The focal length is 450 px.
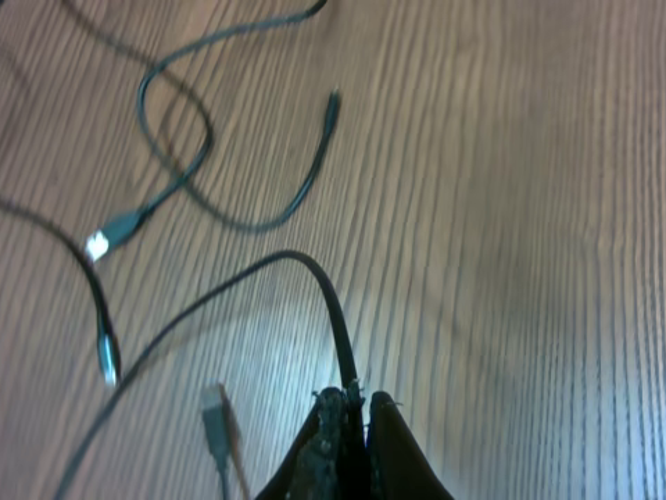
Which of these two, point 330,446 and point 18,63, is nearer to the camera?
point 330,446

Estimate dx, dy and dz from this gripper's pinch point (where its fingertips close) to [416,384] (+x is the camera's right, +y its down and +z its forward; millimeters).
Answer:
(44, 46, 173)

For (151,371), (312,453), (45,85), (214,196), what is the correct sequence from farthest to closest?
1. (45,85)
2. (214,196)
3. (151,371)
4. (312,453)

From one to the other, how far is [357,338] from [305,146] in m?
0.136

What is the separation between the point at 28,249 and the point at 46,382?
0.095 meters

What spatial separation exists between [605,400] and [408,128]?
210 mm

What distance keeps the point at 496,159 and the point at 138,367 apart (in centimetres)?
27.1

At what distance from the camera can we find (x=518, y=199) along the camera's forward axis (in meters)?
0.283

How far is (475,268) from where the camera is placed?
0.278m

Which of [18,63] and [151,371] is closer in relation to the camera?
[151,371]

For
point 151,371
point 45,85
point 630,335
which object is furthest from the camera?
point 45,85

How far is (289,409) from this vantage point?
0.910ft

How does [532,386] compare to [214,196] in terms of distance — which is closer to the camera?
[532,386]

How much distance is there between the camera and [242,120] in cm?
33.0

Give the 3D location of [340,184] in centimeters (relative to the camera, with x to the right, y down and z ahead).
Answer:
(0.6, -4.5, 30.6)

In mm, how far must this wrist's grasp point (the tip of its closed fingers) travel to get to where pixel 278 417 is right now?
199

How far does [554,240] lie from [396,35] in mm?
186

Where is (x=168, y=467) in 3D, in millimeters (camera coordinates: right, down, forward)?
(-100, 132, 281)

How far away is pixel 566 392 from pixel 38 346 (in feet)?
1.113

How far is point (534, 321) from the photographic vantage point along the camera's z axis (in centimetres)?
26.5

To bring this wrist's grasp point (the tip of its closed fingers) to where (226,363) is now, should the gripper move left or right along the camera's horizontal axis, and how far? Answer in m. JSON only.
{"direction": "left", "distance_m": 0.073}

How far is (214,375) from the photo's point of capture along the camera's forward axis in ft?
0.951

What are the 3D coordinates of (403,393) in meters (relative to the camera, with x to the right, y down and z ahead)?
(0.042, 0.086, 0.268)

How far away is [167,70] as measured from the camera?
351mm

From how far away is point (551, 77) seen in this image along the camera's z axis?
0.299 m

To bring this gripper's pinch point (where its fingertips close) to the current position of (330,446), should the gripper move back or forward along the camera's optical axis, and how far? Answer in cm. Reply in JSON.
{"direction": "back", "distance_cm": 2.7}

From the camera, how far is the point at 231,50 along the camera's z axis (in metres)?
0.345
